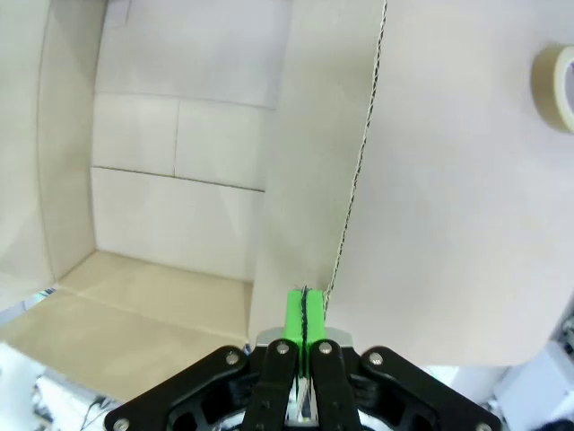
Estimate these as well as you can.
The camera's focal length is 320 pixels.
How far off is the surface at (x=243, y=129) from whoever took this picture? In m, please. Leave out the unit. 0.341
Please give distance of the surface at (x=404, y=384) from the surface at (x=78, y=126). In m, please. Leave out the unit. 0.409
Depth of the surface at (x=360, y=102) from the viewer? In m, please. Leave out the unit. 0.219
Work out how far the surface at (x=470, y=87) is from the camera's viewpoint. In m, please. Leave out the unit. 0.298
